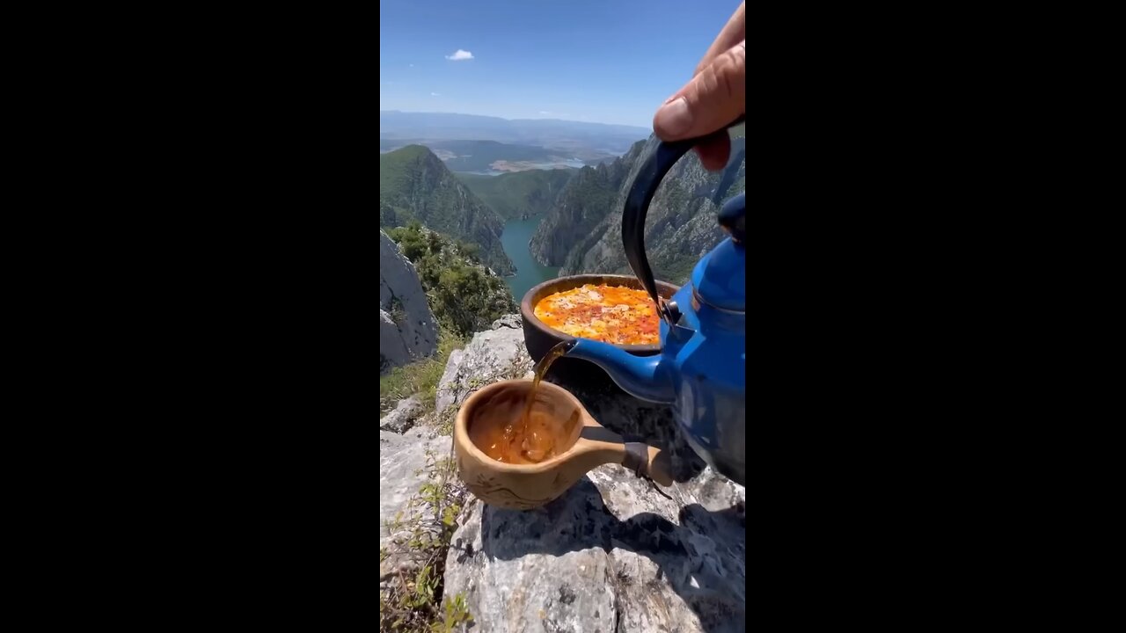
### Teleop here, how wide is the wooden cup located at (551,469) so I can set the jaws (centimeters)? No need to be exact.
It measures about 9 cm.

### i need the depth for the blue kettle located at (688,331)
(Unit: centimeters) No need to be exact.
Maybe 44 cm.

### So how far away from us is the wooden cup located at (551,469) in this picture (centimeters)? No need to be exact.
Its depth is about 45 cm.

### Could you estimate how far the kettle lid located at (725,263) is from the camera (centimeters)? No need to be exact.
That's 41 cm.

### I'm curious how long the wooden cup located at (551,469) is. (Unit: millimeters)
I'd say 155 mm.

